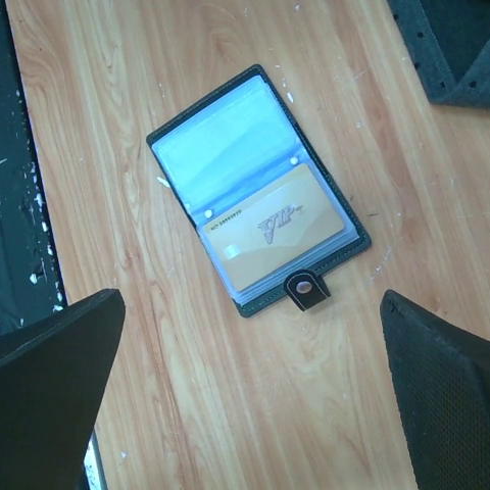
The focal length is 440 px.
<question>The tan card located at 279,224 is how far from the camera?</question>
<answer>Approx. 11.8 in</answer>
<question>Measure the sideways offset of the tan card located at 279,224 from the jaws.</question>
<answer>0.6 in to the right</answer>
